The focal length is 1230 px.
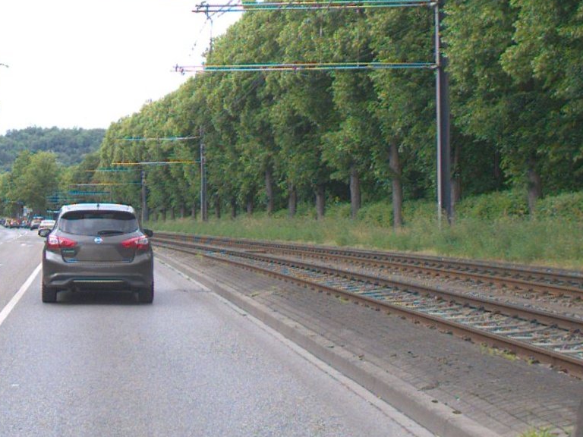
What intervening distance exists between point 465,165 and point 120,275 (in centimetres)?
3052

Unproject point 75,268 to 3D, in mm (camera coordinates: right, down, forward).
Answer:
(-3203, 714, 18028)

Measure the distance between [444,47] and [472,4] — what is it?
3.35m

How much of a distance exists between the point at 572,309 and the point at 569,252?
11.1m

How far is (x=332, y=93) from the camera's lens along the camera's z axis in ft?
204

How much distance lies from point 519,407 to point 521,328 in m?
7.37

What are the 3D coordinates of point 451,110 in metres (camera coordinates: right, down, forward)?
(5.46, -3.57, 43.27)

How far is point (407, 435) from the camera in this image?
822cm

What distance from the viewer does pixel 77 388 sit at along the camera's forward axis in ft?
32.5

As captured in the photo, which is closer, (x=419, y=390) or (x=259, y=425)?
(x=259, y=425)

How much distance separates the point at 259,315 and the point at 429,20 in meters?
30.0

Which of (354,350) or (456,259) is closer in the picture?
(354,350)

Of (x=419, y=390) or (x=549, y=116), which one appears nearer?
(x=419, y=390)

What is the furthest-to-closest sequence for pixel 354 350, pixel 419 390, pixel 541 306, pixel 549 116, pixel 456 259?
pixel 549 116 > pixel 456 259 > pixel 541 306 > pixel 354 350 > pixel 419 390

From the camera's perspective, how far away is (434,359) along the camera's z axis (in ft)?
34.1

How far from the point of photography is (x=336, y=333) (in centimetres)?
1315

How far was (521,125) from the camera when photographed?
38.7 m

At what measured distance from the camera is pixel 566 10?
3053 centimetres

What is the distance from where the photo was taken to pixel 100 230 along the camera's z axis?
18.4m

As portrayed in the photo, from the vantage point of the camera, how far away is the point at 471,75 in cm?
3928

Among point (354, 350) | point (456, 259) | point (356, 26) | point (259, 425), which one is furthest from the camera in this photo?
point (356, 26)

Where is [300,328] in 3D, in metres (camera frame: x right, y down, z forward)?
(0.10, 1.19, 14.08)

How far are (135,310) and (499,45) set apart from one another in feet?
73.6
